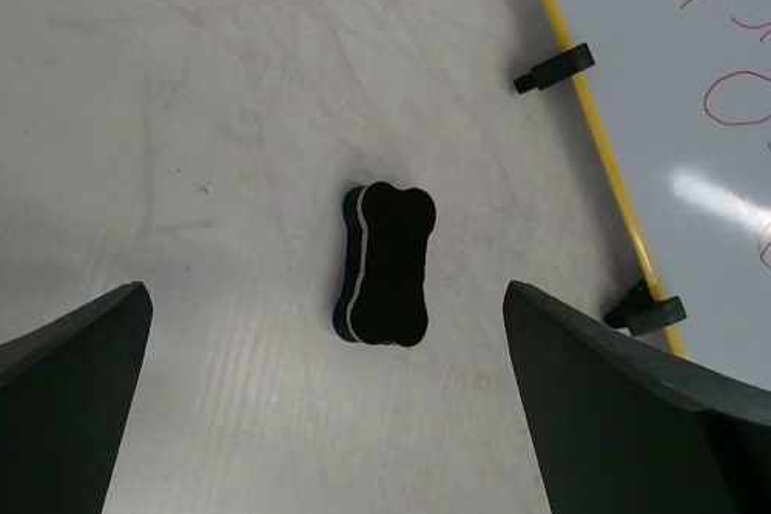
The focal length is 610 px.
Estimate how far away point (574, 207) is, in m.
0.350
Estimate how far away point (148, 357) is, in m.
0.236
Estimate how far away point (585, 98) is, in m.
0.325
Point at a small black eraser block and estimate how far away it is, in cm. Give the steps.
Pixel: (381, 309)
Opposite edges: (378, 345), (390, 185)
Apparent span = sqrt((390 - 378)**2 + (345 - 185)**2) = 160 px
Real span ~ 7.1 cm
Distance = focal length * real span / apparent span = 610 * 7.1 / 160 = 27.1 cm
